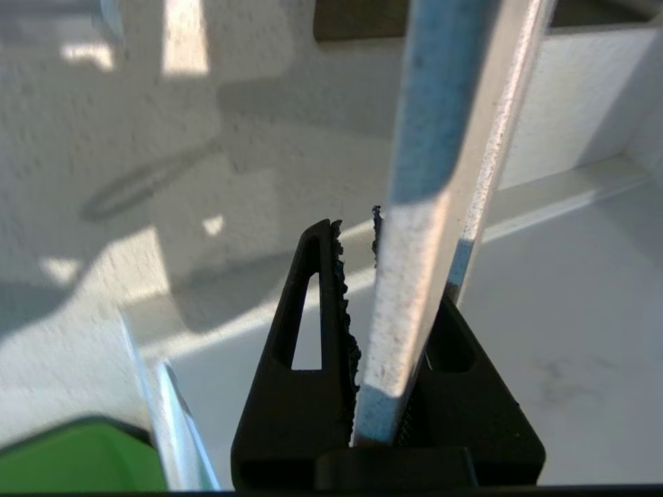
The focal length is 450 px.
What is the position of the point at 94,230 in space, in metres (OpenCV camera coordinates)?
(-0.131, -0.010, 0.237)

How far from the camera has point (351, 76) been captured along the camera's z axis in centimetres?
27.3

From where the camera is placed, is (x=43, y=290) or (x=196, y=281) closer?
(x=43, y=290)

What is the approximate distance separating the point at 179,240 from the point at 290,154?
0.089 m

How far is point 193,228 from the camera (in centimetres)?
27.7

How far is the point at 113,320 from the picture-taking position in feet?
0.927

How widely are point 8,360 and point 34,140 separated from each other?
0.476 feet

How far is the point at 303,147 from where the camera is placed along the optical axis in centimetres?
28.8

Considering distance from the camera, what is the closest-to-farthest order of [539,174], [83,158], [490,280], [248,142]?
1. [83,158]
2. [248,142]
3. [490,280]
4. [539,174]

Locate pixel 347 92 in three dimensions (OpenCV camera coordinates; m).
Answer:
(0.009, -0.098, 0.278)

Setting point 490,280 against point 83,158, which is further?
point 490,280

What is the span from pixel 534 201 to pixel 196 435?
43.9 cm

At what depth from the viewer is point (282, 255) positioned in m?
0.340

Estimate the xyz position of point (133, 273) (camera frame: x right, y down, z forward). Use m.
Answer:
(-0.124, 0.015, 0.269)

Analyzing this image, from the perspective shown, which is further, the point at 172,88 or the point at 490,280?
the point at 490,280

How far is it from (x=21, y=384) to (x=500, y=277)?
402 millimetres

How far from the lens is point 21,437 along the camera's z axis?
29.9 centimetres

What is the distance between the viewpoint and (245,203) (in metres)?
0.289

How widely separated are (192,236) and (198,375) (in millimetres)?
87

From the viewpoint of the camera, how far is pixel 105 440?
1.102ft

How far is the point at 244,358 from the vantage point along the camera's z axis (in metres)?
0.281

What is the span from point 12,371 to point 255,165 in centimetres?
19.7

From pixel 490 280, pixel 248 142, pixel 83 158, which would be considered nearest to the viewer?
pixel 83 158
